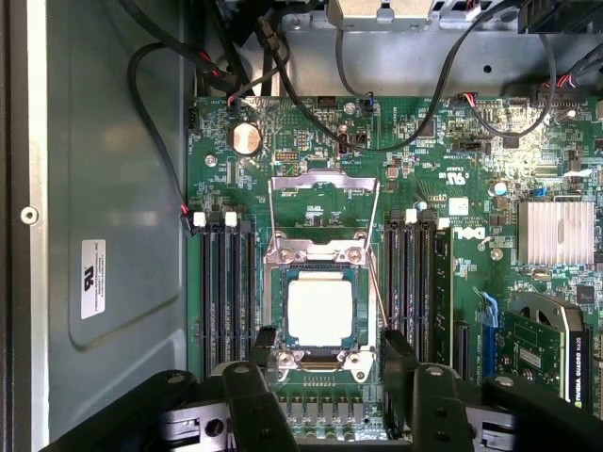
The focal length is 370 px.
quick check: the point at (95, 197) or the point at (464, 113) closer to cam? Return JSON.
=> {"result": "point at (95, 197)"}
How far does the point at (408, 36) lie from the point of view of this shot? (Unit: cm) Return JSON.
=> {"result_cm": 26.5}
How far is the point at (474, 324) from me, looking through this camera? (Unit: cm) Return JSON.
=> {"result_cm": 25.2}
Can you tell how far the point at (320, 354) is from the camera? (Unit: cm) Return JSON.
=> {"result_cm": 24.9}
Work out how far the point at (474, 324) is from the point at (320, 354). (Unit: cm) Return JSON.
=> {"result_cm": 10.7}
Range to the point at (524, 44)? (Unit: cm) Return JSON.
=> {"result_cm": 26.2}
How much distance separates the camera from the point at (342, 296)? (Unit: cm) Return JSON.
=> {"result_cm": 24.5}
